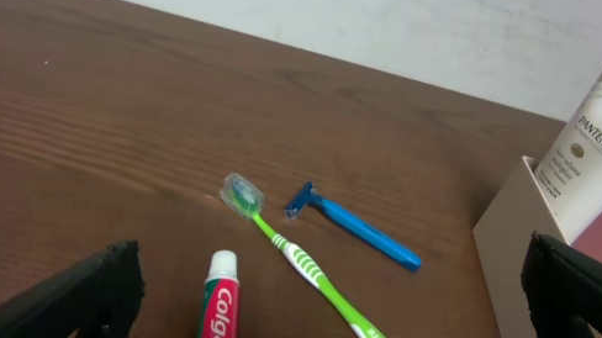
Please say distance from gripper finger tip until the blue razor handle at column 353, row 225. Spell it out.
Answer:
Nine inches
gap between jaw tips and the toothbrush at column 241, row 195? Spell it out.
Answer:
Nine inches
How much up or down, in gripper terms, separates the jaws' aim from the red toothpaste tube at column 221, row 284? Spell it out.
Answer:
Five inches down
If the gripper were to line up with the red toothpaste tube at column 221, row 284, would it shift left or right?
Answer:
Left
